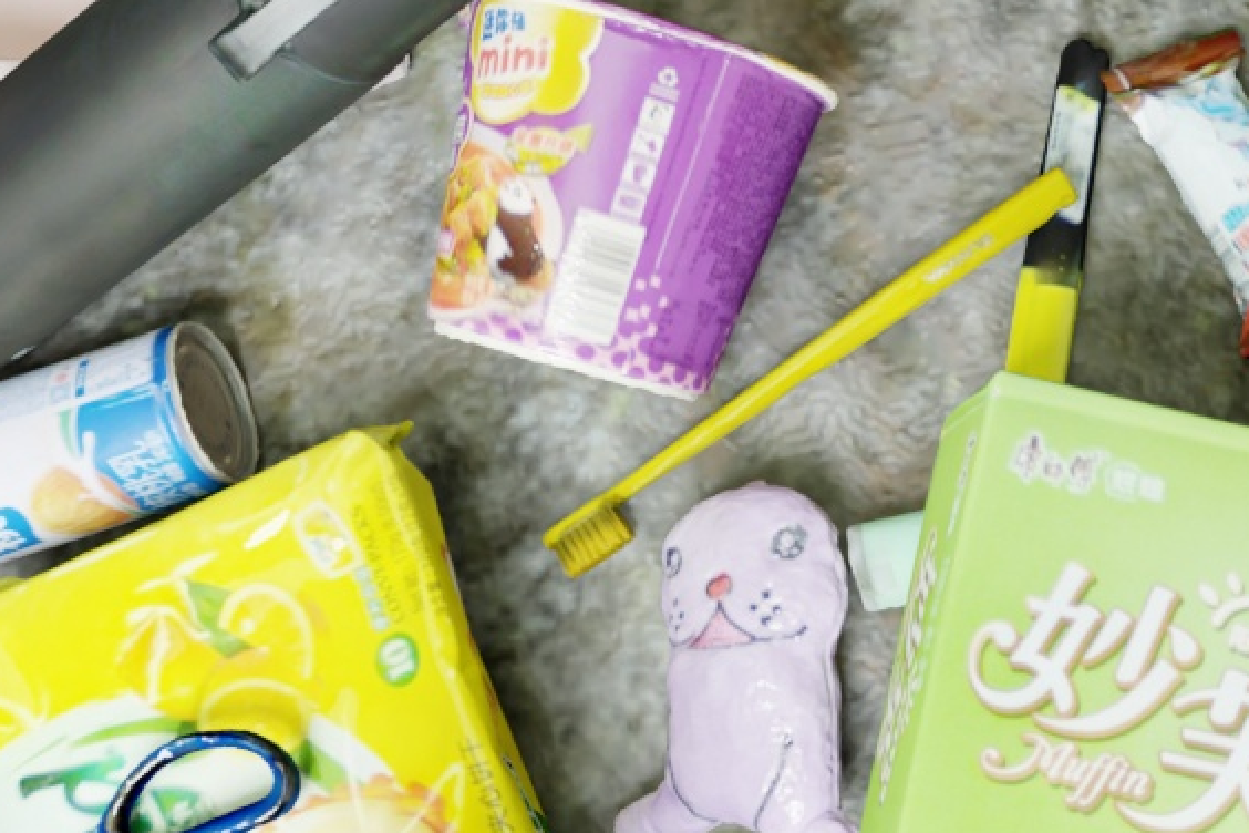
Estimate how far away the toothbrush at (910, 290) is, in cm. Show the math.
Edge pixels: (558, 558), (1075, 182)
Physical size across the line of sight ≈ 18.9 cm
Size in the image = √((1075 - 558)² + (558 - 182)²) = 639 px
Focal length ≈ 2030 px
Distance from the camera = focal length × physical size / size in the image = 2030 × 18.9 / 639 = 60.0 cm
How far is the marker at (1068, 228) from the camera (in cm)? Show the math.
Edge pixels: (1088, 39), (1035, 378)
Physical size across the line of sight ≈ 10.2 cm
Size in the image = √((1088 - 1035)² + (378 - 39)²) = 343 px
Distance from the camera = focal length × physical size / size in the image = 2030 × 10.2 / 343 = 60.4 cm
